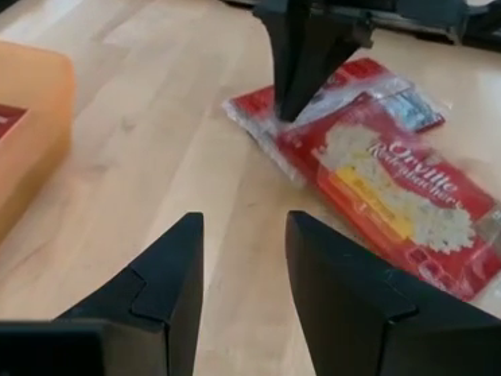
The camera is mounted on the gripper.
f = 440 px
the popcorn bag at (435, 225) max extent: 15.3 cm.
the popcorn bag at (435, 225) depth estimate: 27.7 cm.
